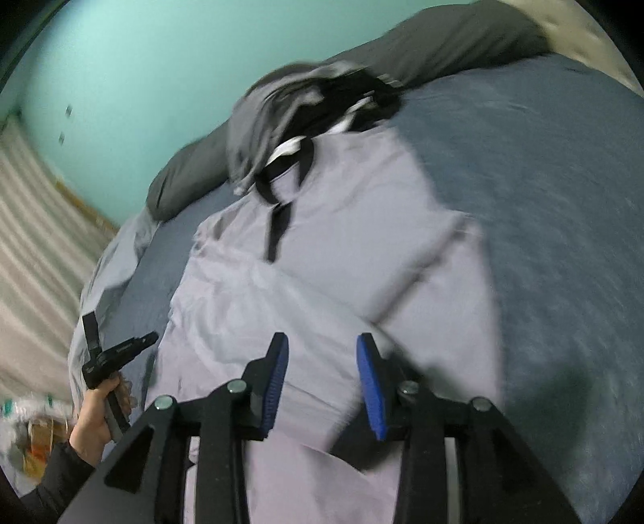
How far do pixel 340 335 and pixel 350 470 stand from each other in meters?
0.118

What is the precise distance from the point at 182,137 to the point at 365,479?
1493 mm

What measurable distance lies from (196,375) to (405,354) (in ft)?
0.911

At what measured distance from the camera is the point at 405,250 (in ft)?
0.747

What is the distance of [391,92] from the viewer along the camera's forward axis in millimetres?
506

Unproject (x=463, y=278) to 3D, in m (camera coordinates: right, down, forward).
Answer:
(0.125, 0.002, 0.192)

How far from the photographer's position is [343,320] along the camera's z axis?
0.722ft

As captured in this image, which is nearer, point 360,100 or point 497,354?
point 497,354

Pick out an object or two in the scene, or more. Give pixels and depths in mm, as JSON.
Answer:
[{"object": "shirt", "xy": [342, 242], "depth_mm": 287}]

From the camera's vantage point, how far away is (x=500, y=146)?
0.843ft

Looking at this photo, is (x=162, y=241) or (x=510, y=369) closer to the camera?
(x=510, y=369)

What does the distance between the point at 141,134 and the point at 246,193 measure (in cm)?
111.2

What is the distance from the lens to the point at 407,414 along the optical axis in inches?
2.81

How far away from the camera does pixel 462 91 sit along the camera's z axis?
39.8 cm

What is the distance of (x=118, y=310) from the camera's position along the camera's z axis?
853 millimetres

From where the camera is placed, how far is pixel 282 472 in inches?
6.68

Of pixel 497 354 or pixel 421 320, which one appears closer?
pixel 497 354

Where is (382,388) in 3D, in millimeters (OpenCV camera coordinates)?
(23, 42, 83)
